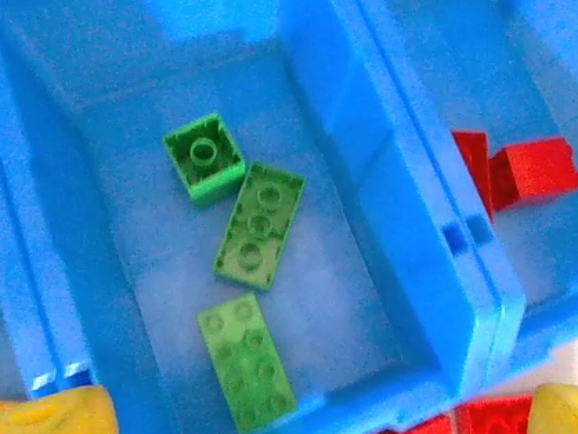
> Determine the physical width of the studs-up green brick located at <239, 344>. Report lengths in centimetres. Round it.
3 cm.
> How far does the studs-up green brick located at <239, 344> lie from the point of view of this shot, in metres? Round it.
0.27 m.
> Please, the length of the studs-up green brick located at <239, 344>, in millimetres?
62 mm.
